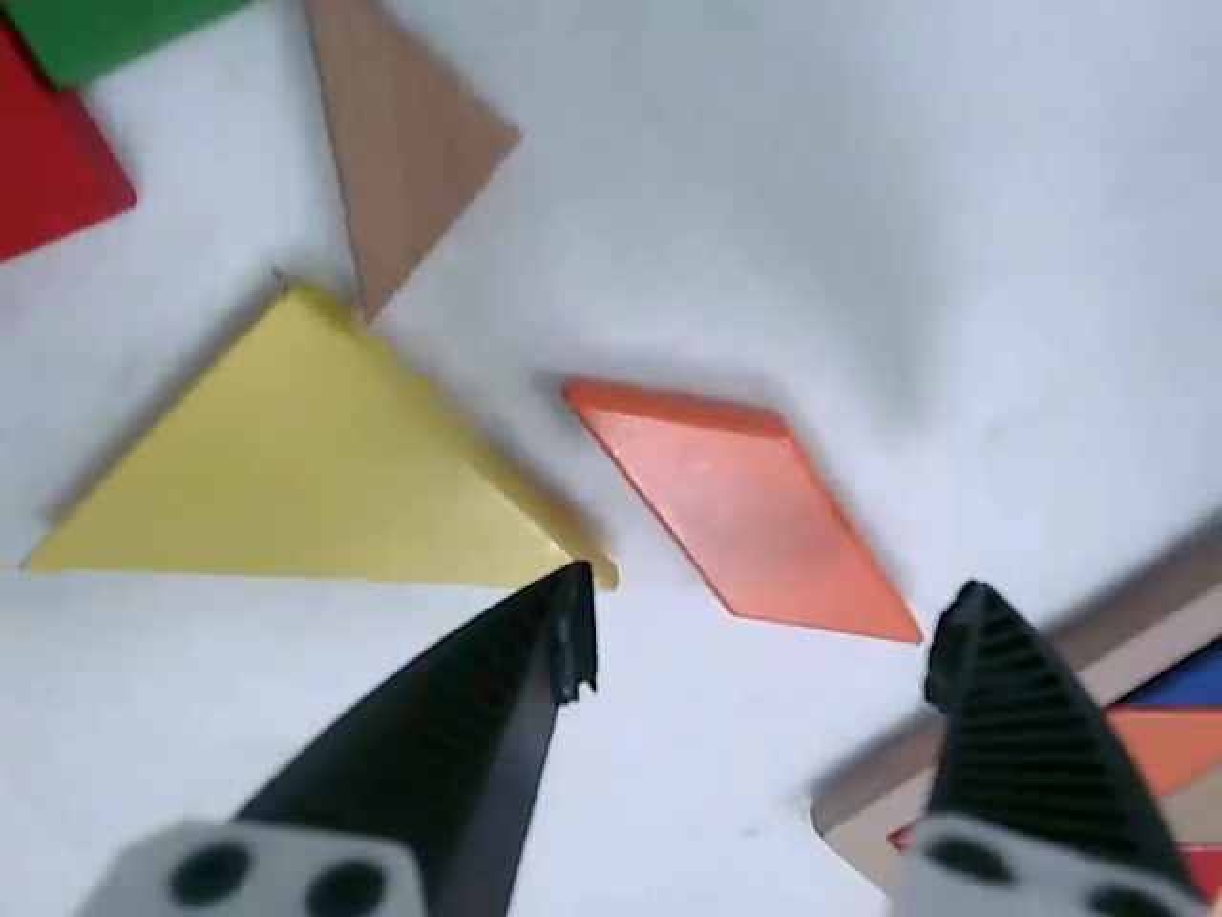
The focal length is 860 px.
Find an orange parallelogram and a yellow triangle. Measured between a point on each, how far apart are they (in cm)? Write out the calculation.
Orange parallelogram: at (743, 507), depth ≈ 15.6 cm
Yellow triangle: at (316, 478), depth ≈ 14.4 cm
Difference in the image plane ≈ 7.3 cm
Depth difference = 15.6 - 14.4 = 1.2 cm
Distance = sqrt(difference in the image plane^2 + depth difference^2) = sqrt(7.3^2 + 1.2^2) = 7.4 cm
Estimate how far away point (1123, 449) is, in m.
0.164
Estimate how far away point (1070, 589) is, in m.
0.182
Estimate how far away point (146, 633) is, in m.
0.161
